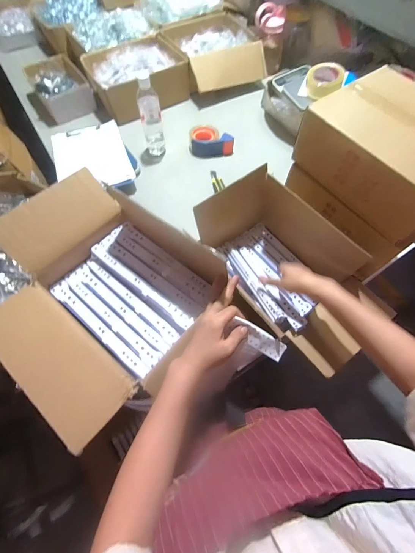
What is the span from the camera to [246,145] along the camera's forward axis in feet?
2.881

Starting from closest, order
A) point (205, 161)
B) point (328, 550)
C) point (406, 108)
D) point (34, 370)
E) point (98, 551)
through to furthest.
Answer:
point (328, 550) < point (98, 551) < point (34, 370) < point (406, 108) < point (205, 161)

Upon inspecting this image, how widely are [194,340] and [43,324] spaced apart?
0.290 meters

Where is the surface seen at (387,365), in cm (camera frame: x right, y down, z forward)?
(28.6, 14.1, 41.0)

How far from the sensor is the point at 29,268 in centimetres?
51.7

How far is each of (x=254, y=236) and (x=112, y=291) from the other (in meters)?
0.461

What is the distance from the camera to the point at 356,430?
1180mm

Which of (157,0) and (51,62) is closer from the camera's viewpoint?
(51,62)

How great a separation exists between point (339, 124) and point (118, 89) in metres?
0.764

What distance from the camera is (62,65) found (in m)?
1.005

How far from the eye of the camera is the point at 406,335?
0.405m

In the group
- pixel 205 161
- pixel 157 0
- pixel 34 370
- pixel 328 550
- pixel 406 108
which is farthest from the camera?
pixel 157 0

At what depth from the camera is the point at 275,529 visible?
216 millimetres

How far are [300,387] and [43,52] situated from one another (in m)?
2.061

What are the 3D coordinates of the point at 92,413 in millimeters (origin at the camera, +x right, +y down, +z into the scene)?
(-185, 220, 415)

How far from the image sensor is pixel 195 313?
52.4 cm

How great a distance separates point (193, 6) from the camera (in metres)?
1.080

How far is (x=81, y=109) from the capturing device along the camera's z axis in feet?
3.109

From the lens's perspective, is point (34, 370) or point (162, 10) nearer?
point (34, 370)

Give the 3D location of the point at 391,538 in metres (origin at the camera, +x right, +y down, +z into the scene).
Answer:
(0.125, 0.179, 0.176)

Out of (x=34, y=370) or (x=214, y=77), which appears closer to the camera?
(x=34, y=370)

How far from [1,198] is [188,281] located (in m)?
0.663

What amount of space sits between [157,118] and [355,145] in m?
0.569
